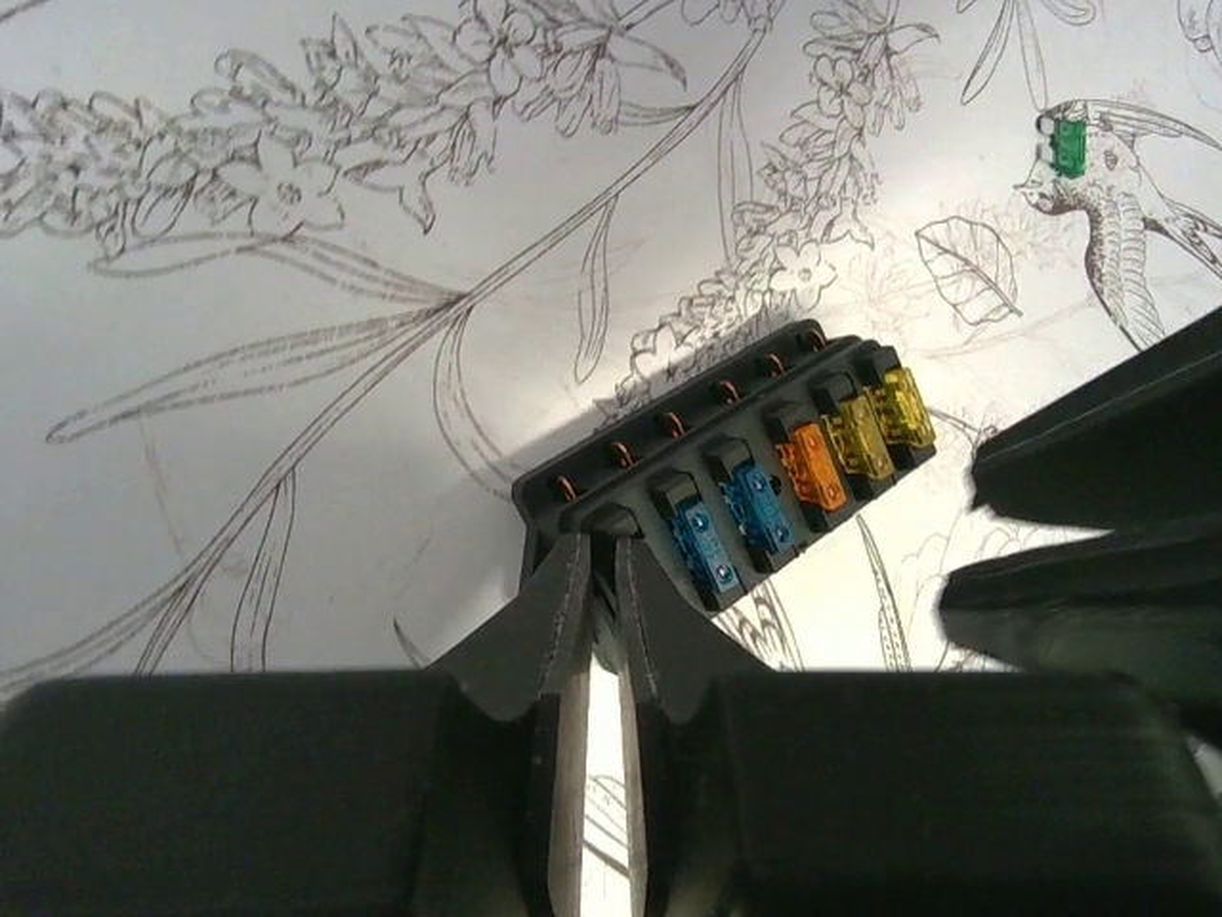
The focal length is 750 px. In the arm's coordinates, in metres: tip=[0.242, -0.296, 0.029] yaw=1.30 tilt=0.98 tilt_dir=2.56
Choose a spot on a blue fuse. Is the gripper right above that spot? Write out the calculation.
Blue fuse: pixel (694, 530)
Where the gripper would land: (580, 551)
Gap right in the picture ≈ 0.024 m
Gap up in the picture ≈ 0.004 m
Picture right, in the arm's axes = (cos(yaw), sin(yaw)) = (cos(1.30), sin(1.30)) = (0.267, 0.964)
Picture up, in the arm's axes = (-sin(yaw), cos(yaw)) = (-0.964, 0.267)
Move = gap right * picture right + gap up * picture up = 0.024 * (0.267, 0.964) + 0.004 * (-0.964, 0.267) = (0.003, 0.024) m
Target = tip + move = (0.242, -0.296) + (0.003, 0.024) = (0.245, -0.272) m
Distance to move = sqrt(0.003^2 + 0.024^2) = 0.024 m
Lined up (within 0.02 m)? 0.024 >= 0.02, so no
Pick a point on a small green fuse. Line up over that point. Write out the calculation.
Small green fuse: pixel (1062, 151)
Where the gripper would land: (580, 551)
Gap right in the picture ≈ 0.185 m
Gap up in the picture ≈ 0.127 m
Picture right, in the arm's axes = (cos(yaw), sin(yaw)) = (cos(1.30), sin(1.30)) = (0.267, 0.964)
Picture up, in the arm's axes = (-sin(yaw), cos(yaw)) = (-0.964, 0.267)
Move = gap right * picture right + gap up * picture up = 0.185 * (0.267, 0.964) + 0.127 * (-0.964, 0.267) = (-0.073, 0.212) m
Target = tip + move = (0.242, -0.296) + (-0.073, 0.212) = (0.169, -0.084) m
Distance to move = sqrt((-0.073)^2 + 0.212^2) = 0.224 m
Lined up to begin with (within 0.02 m)? 0.224 >= 0.02, so no
